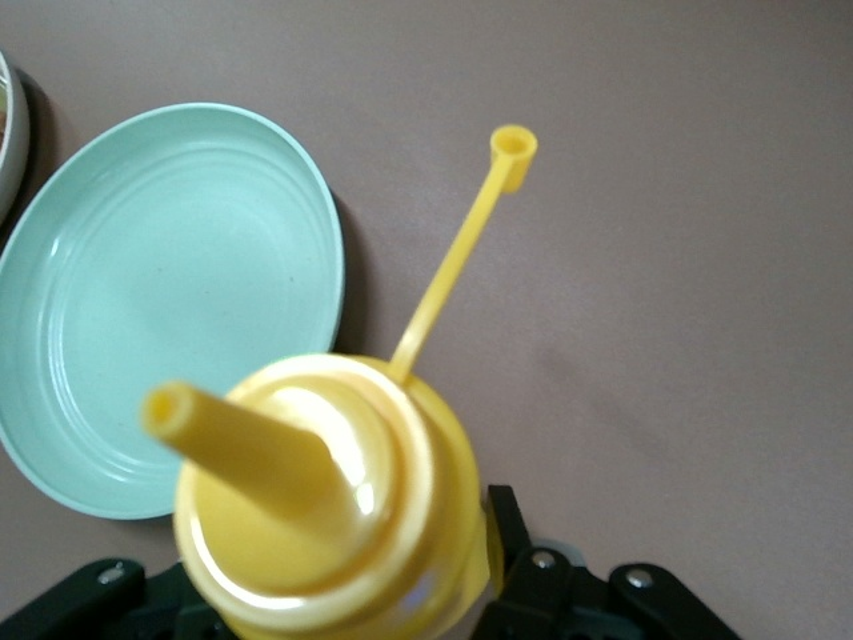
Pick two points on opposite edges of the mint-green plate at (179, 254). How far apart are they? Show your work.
Physical size ~ 19.6 cm
Opposite edges: (7, 450), (301, 148)
Size in the image = sqrt((301 - 7)**2 + (450 - 148)**2) = 421 px
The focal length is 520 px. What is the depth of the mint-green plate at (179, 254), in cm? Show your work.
Depth = focal length * physical size / size in the image = 520 * 19.6 / 421 = 24.2 cm
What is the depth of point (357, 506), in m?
0.091
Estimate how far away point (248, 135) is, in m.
0.256
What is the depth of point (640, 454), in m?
0.197
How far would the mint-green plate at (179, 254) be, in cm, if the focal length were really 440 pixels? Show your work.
Depth = focal length * physical size / size in the image = 440 * 19.6 / 421 = 20.5 cm
